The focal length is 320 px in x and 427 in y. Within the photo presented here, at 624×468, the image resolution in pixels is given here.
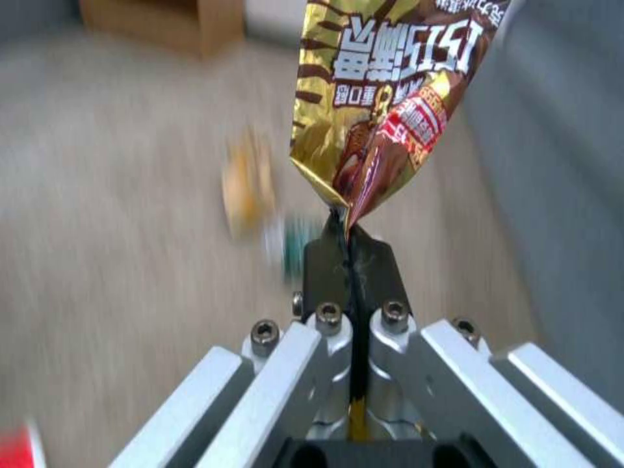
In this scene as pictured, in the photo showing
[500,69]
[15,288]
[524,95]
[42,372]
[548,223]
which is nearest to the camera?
[42,372]

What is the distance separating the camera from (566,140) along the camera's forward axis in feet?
1.460

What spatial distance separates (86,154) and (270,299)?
43.4cm

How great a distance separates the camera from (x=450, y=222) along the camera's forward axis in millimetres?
626

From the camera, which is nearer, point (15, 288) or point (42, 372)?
point (42, 372)

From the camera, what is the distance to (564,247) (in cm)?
41.9

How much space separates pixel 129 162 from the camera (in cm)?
59.3

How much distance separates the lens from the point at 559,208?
440 mm

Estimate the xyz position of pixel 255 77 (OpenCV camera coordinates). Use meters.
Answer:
(-0.172, -0.361, 0.958)

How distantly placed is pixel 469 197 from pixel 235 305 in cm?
54.5

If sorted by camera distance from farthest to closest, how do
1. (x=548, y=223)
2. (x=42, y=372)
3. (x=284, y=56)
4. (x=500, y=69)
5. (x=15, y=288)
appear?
1. (x=284, y=56)
2. (x=500, y=69)
3. (x=548, y=223)
4. (x=15, y=288)
5. (x=42, y=372)

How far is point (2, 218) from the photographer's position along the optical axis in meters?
0.462

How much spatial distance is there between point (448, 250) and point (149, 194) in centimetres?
53.4

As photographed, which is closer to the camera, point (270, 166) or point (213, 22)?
point (270, 166)

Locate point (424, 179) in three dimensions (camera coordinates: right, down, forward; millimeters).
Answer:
(259, -97, 724)

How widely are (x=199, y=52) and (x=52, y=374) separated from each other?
0.811 meters

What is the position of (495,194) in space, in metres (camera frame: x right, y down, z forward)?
(0.393, -0.068, 0.672)

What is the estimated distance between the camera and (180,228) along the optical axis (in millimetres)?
505

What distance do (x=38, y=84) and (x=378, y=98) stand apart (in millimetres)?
924

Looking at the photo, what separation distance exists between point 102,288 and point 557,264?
612 millimetres

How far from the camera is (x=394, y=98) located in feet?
0.420

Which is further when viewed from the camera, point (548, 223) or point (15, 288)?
point (548, 223)

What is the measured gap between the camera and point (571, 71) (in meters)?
0.460
